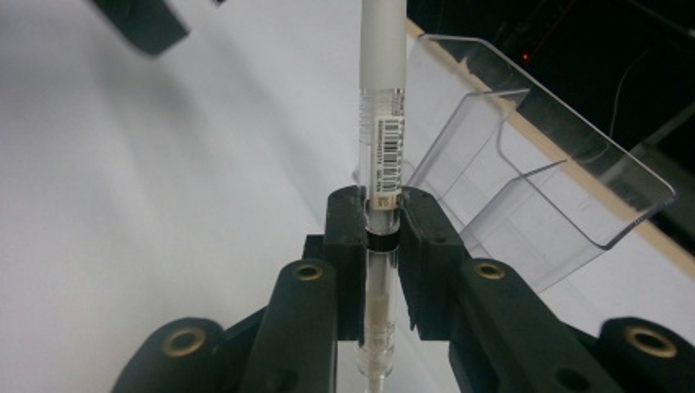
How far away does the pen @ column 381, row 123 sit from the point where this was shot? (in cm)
8.1
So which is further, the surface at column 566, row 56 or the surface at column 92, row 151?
surface at column 566, row 56
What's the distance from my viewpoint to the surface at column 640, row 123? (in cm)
139.8
